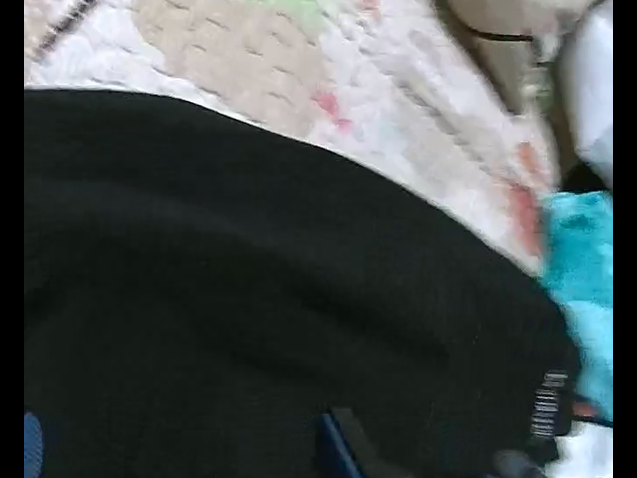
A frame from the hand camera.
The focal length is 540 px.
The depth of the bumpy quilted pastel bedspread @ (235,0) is 273 millimeters.
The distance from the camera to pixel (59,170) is 164 millimeters.
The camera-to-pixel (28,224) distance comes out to 149 millimeters.
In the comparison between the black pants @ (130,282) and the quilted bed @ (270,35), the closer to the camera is the black pants.
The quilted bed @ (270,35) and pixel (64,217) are 177 millimeters apart.
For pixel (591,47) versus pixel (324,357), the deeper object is pixel (591,47).
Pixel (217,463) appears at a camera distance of 178 millimeters.
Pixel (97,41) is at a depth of 202 millimeters.
